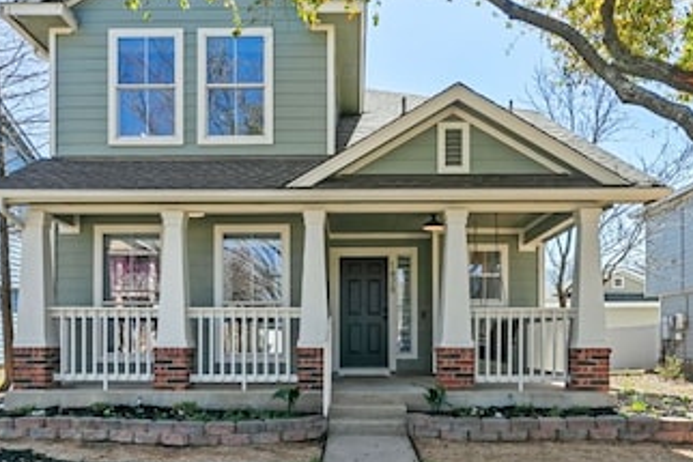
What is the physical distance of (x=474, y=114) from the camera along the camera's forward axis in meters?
9.19

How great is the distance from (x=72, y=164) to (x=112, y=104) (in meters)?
1.13

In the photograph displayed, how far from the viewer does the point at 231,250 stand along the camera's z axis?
10843mm

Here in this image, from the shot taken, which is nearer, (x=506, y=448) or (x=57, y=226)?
(x=506, y=448)

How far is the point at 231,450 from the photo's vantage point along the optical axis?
24.4ft

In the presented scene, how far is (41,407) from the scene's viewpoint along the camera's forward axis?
8752 mm

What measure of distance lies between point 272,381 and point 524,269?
15.9 feet

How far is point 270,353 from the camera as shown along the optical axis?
390 inches

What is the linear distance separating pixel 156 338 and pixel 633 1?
7.22 m

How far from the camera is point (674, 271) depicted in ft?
71.5

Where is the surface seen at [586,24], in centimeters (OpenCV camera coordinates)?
(307, -264, 911)

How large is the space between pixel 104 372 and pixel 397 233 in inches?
192

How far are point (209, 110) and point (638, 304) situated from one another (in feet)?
63.7

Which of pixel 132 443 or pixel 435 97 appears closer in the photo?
pixel 132 443

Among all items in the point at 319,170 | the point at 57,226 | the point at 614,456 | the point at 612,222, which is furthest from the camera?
the point at 612,222

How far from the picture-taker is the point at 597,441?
311 inches

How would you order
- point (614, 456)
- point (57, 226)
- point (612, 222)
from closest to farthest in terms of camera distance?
point (614, 456) < point (57, 226) < point (612, 222)

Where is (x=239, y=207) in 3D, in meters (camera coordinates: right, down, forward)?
(-1.40, -0.31, 9.31)

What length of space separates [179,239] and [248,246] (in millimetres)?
1863

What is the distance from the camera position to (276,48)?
35.0 ft

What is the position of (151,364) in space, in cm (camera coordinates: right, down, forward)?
(-266, 182, 962)

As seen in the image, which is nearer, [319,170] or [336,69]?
[319,170]

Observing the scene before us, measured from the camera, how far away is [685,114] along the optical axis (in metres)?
5.77
